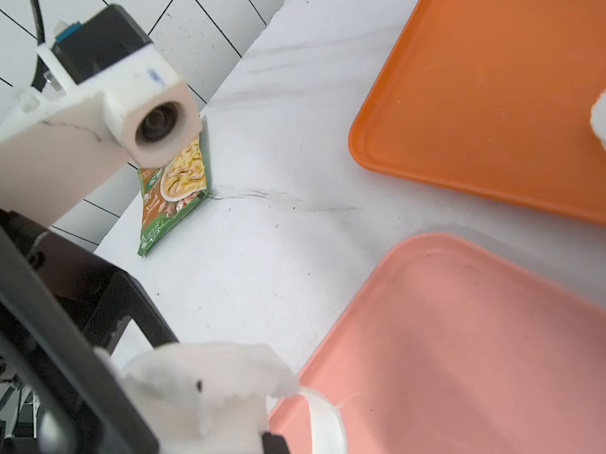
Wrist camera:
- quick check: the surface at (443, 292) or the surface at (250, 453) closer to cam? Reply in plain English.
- For the surface at (443, 292) versus the surface at (250, 453), closer to the camera is the surface at (250, 453).
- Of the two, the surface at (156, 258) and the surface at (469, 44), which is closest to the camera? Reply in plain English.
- Of the surface at (156, 258) and the surface at (469, 44), nearest the camera position is the surface at (469, 44).
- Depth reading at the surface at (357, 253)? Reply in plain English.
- Relative to the camera, the surface at (357, 253) sits at a depth of 29.4cm.
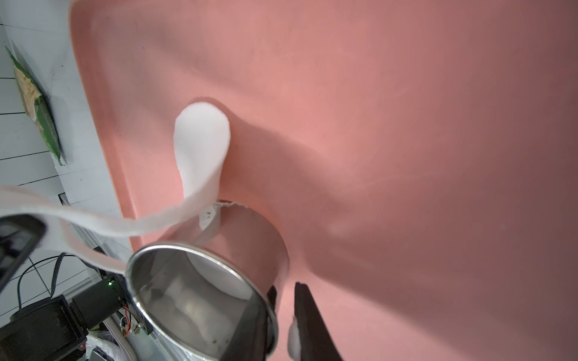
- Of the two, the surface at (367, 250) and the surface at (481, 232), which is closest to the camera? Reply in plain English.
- Of the surface at (367, 250) and the surface at (481, 232), nearest the camera position is the surface at (481, 232).
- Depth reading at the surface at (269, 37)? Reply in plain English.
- Relative to the camera, the surface at (269, 37) sits at a depth of 7.6cm.
